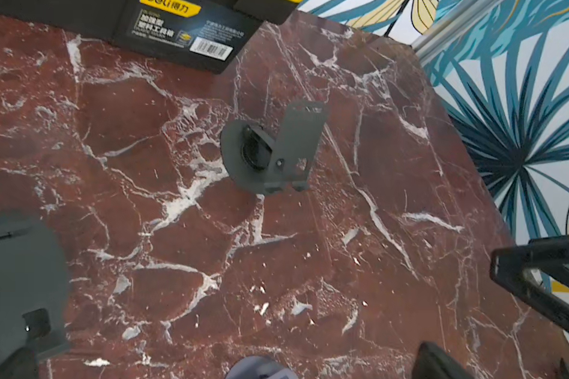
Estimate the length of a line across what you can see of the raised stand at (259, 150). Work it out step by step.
True span ≈ 9.7 cm
Edges: (221, 155), (318, 143)
Span in the image = √((318 − 221)² + (155 − 143)²) = 98 px
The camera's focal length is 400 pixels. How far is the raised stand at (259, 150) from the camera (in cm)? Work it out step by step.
Distance from the camera = focal length × true span ÷ span in the image = 400 × 9.7 ÷ 98 = 39.6 cm
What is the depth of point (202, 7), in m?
0.373
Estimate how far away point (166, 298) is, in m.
0.312
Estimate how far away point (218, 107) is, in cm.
44.2
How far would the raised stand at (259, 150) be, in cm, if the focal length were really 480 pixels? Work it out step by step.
Distance from the camera = focal length × true span ÷ span in the image = 480 × 9.7 ÷ 98 = 47.5 cm
